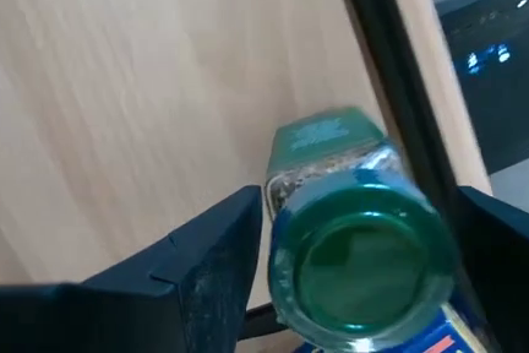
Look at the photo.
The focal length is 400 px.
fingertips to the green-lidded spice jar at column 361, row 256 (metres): 0.023
